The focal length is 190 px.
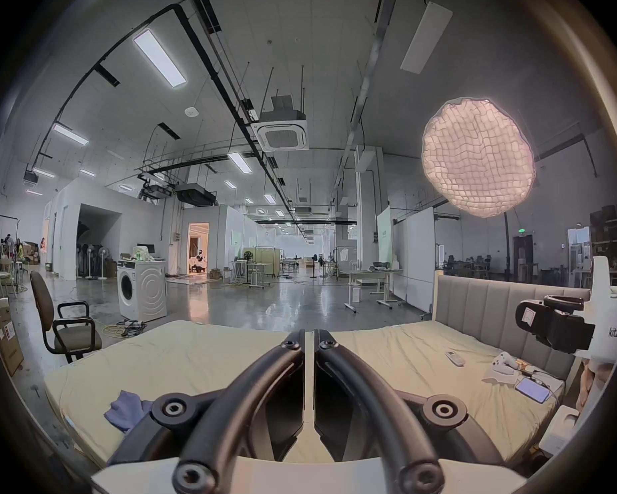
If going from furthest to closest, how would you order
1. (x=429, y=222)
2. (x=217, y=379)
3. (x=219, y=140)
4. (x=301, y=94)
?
1. (x=219, y=140)
2. (x=301, y=94)
3. (x=429, y=222)
4. (x=217, y=379)

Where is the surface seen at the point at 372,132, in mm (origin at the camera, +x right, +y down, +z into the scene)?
(2201, -3932, 5531)

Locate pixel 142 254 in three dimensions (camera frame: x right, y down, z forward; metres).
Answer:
(-2.334, 0.103, 2.011)

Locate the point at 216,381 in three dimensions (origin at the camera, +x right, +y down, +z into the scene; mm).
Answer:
(-355, 519, 557)

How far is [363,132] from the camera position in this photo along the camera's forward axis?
540.0cm

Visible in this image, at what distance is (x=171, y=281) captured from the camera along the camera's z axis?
5.363 metres

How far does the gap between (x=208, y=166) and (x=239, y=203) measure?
2.134 m

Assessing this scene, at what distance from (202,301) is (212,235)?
3868 millimetres

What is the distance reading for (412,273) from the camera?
3329 millimetres

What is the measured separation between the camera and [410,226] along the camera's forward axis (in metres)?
3.456

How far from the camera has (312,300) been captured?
4.332m

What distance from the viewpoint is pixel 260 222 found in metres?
7.781

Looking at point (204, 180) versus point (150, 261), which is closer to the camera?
point (150, 261)

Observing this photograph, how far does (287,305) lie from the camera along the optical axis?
12.493ft

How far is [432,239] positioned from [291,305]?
2978 millimetres

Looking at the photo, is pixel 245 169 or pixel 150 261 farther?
pixel 245 169

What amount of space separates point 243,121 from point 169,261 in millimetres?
5992

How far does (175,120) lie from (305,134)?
4.698m

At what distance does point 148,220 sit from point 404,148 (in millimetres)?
10389

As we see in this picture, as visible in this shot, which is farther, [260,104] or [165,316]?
[260,104]

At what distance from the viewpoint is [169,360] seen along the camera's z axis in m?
0.614

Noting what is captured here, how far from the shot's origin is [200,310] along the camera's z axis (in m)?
3.004

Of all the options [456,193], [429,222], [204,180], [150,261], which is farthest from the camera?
[204,180]
